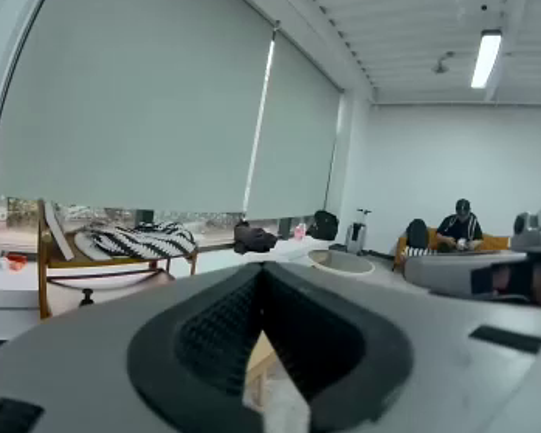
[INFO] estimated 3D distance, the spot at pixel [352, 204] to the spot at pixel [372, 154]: 1.0 m.
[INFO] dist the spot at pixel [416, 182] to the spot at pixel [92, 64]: 4.3 m.
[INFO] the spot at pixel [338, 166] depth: 3.3 m.
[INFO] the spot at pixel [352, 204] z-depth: 3.7 m.
